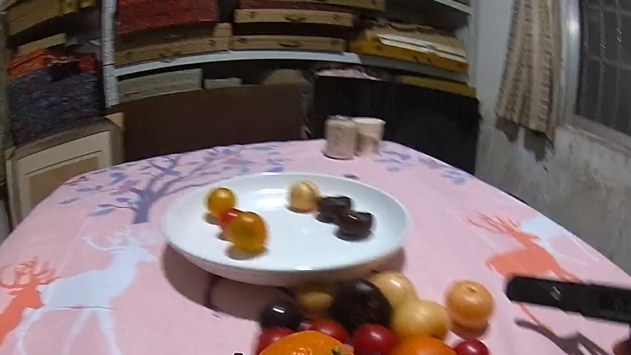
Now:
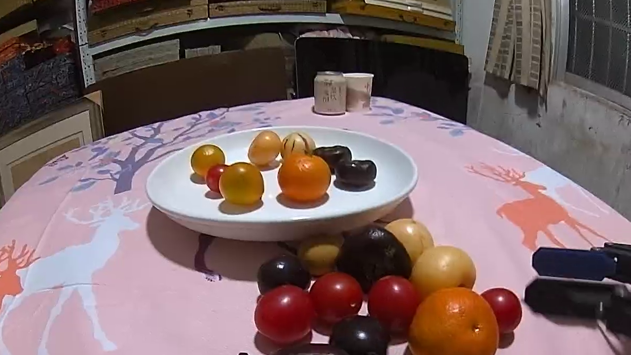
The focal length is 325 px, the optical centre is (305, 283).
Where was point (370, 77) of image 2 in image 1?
[380, 122]
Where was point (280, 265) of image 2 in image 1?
[278, 309]
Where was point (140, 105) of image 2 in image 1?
[159, 131]
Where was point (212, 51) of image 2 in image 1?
[232, 83]
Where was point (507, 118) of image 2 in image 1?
[515, 161]
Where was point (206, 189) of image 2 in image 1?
[218, 230]
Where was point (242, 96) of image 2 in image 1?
[257, 133]
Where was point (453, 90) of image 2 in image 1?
[464, 133]
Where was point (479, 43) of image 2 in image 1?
[491, 85]
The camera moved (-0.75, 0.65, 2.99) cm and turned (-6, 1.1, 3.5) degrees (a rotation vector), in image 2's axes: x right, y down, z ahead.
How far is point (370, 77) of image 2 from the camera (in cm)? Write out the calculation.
Same point in image 1: (380, 122)
Lens distortion: too large to triangulate
Estimated depth ≈ 57.2 cm
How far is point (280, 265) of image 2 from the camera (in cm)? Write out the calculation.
Same point in image 1: (278, 309)
Lens distortion: small
With the camera's turn undone = (278, 309) rotated by (6, -1.1, -3.5) degrees = (272, 277)
Parallax in y = 277 - 265 = 12 px
Pixels from centre = 277 - 283 = -6 px
Depth = (focal length × move down - pixels from centre × move ahead) / parallax = (325 × 0.65 - (-6) × 2.99) / 12 = (211.25 - (-17.94)) / 12 = 229.19 / 12 = 19.1 cm
